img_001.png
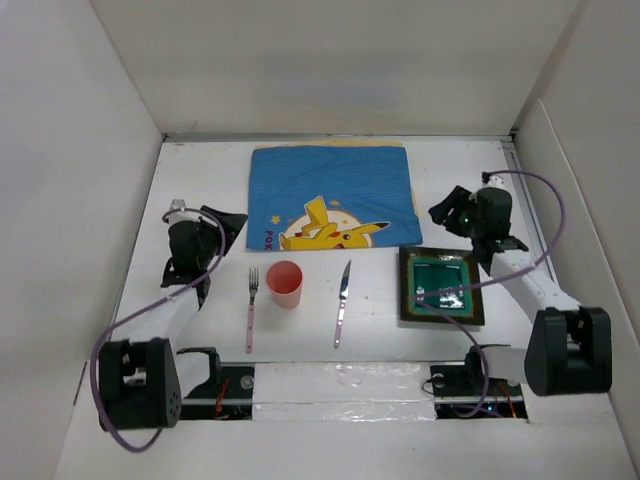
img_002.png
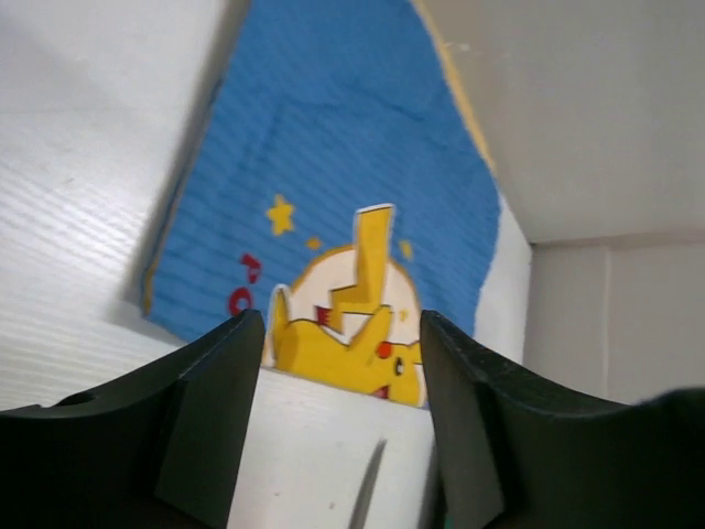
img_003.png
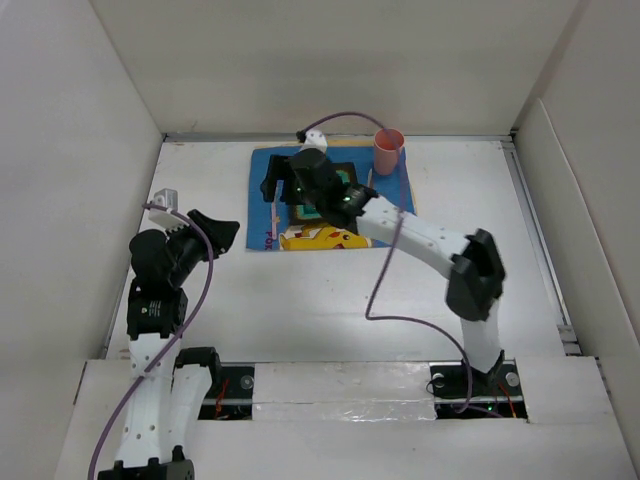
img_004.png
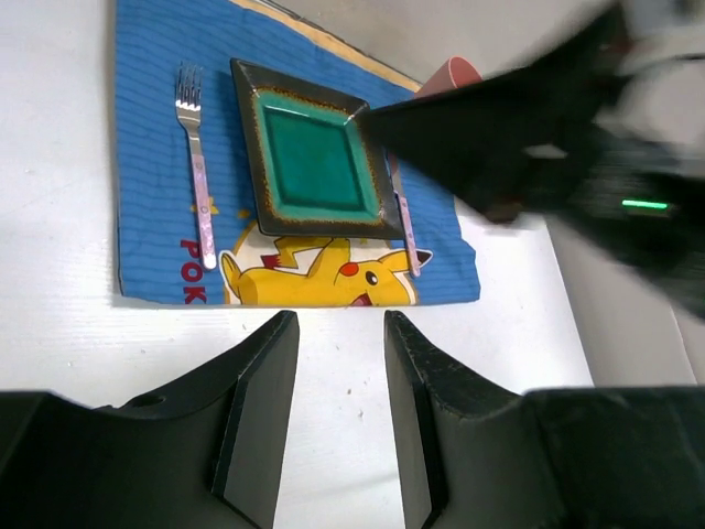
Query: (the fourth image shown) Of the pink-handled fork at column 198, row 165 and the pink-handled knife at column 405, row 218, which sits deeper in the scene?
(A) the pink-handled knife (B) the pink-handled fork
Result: (A) the pink-handled knife
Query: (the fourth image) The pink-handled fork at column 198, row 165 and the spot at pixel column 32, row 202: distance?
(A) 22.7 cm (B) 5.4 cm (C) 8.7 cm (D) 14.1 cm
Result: (D) 14.1 cm
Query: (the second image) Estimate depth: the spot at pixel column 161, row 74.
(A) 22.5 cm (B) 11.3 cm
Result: (A) 22.5 cm
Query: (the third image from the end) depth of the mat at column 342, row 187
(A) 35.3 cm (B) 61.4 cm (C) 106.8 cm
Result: (A) 35.3 cm
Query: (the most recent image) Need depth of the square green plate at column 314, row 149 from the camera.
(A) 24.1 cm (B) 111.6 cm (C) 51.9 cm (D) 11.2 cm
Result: (C) 51.9 cm
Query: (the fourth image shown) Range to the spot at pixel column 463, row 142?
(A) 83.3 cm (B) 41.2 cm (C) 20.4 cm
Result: (C) 20.4 cm
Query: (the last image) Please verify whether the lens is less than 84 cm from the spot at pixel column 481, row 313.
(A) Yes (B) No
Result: (A) Yes
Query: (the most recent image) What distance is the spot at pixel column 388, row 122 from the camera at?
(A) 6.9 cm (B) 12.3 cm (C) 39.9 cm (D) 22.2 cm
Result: (D) 22.2 cm
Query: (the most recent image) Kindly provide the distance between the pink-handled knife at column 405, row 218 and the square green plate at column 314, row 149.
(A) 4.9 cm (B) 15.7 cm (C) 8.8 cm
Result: (B) 15.7 cm
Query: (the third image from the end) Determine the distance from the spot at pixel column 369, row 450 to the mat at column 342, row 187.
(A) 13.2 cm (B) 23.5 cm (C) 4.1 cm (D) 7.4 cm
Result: (B) 23.5 cm
